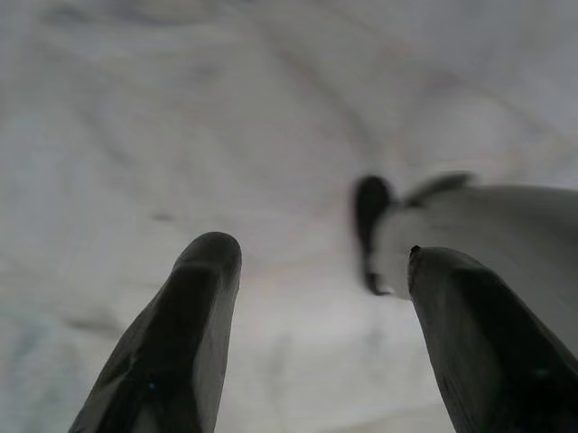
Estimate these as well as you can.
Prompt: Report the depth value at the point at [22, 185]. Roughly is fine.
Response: The point at [22, 185] sits about 69 cm away.

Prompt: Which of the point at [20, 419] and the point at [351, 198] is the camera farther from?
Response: The point at [20, 419] is farther.

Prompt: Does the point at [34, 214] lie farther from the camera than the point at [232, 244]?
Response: yes

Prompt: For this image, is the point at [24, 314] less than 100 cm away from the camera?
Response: yes

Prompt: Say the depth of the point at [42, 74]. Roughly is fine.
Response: 67 cm from the camera.

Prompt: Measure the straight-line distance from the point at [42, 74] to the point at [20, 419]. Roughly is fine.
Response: They're about 69 cm apart.

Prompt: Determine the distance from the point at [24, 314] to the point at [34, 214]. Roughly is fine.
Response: About 20 cm.

